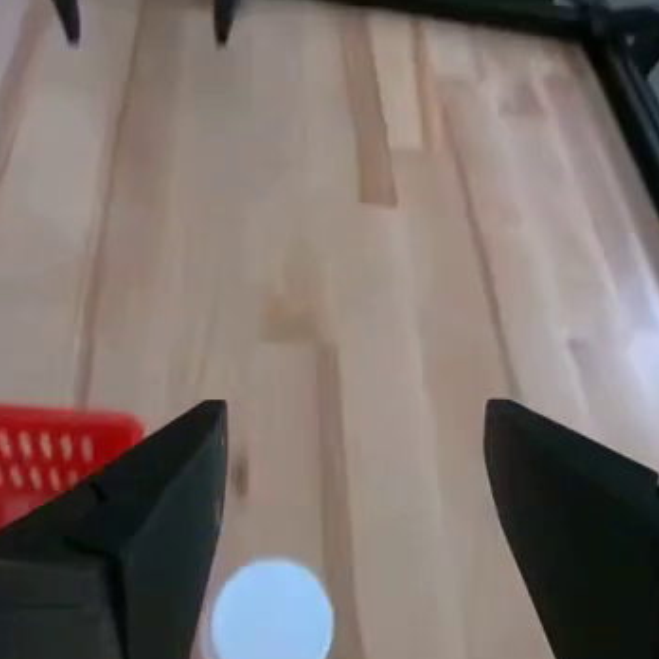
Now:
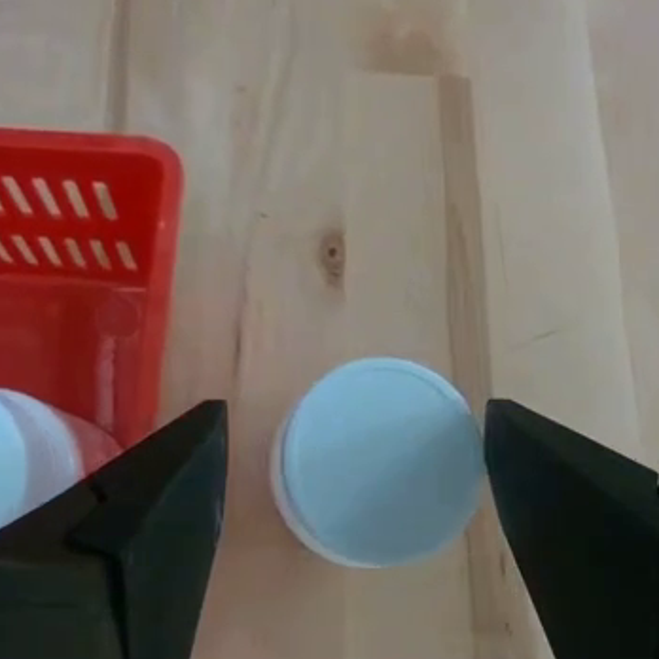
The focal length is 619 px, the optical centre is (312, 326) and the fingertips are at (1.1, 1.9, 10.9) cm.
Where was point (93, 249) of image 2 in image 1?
[70, 476]
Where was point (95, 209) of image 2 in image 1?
[78, 453]
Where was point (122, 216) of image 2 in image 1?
[95, 458]
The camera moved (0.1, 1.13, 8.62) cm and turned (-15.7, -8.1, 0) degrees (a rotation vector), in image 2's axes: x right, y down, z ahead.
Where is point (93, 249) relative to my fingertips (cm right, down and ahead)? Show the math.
Match in image 1: (70, 476)
Lens distortion: small
Without the rotation = (70, 476) rotated by (15.7, 8.1, 0) degrees = (172, 301)
Disparity in x = 172 - 93 = 79 px
Pixels from centre = 172 - 312 = -140 px
Depth = (focal length × move right - pixels from centre × move ahead) / disparity = (619 × 0.1 - (-140) × 8.62) / 79 = (61.9 - (-1206.8)) / 79 = 1268.7 / 79 = 16.1 cm
Right of the camera = (x - centre x) × depth / focal length = (93 - 312) × 16.1 / 619 = -5.7 cm
Down from the camera = (y - centre y) × depth / focal length = (249 - 326) × 16.1 / 619 = -2.0 cm
From the fingertips = (right, down, depth) - fingertips = (-5.7, -2.0, 16.1) - (1.1, 1.9, 10.9) = (-6.8, -3.9, 5.2) cm
Between the fingers? no
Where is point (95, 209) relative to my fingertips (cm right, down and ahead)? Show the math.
Match in image 1: (78, 453)
Lens distortion: small
Without the rotation = (78, 453) rotated by (15.7, 8.1, 0) degrees = (177, 280)
Disparity in x = 177 - 95 = 82 px
Pixels from centre = 177 - 312 = -135 px
Depth = (focal length × move right - pixels from centre × move ahead) / disparity = (619 × 0.1 - (-135) × 8.62) / 82 = (61.9 - (-1163.7)) / 82 = 1225.6 / 82 = 14.9 cm
Right of the camera = (x - centre x) × depth / focal length = (95 - 312) × 14.9 / 619 = -5.2 cm
Down from the camera = (y - centre y) × depth / focal length = (209 - 326) × 14.9 / 619 = -2.8 cm
From the fingertips = (right, down, depth) - fingertips = (-5.2, -2.8, 14.9) - (1.1, 1.9, 10.9) = (-6.3, -4.7, 4.0) cm
Between the fingers? no
